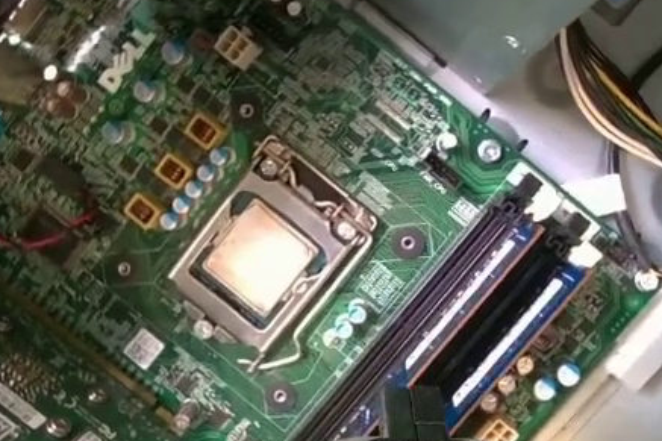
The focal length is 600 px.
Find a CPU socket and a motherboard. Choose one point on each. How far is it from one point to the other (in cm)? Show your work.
CPU socket: pixel (288, 235), depth ≈ 21.4 cm
Motherboard: pixel (237, 226), depth ≈ 21.5 cm
Gap across the image ≈ 1.9 cm
Depth gap = 21.5 - 21.4 = 0.1 cm
Total distance = √(gap across the image² + depth gap²) = √(1.9² + 0.1²) = 1.9 cm
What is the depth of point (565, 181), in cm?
22.1
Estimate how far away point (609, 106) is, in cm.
20.4
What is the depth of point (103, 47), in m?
0.22
